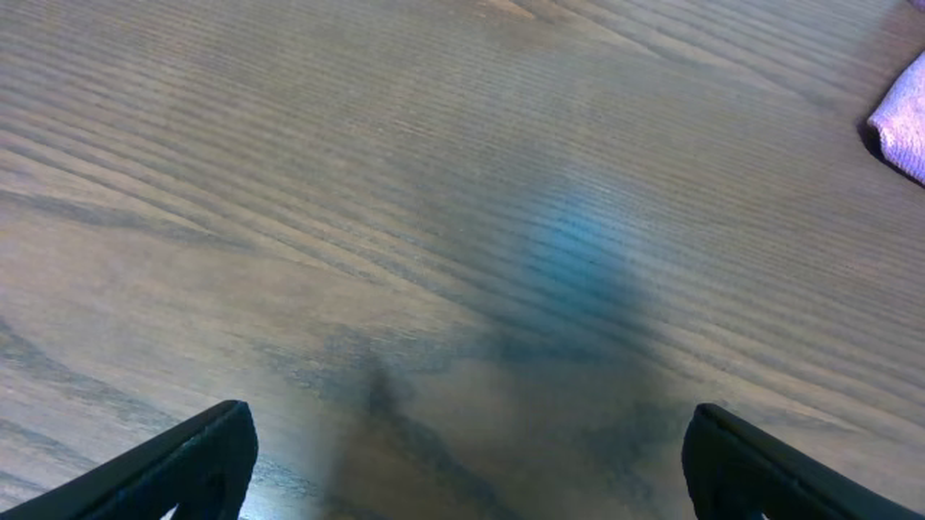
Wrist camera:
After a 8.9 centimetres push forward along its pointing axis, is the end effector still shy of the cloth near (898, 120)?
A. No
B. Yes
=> B
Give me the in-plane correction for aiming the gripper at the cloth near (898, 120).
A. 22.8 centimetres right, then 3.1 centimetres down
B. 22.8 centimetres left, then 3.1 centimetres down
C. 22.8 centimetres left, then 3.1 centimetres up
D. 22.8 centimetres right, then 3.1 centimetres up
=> D
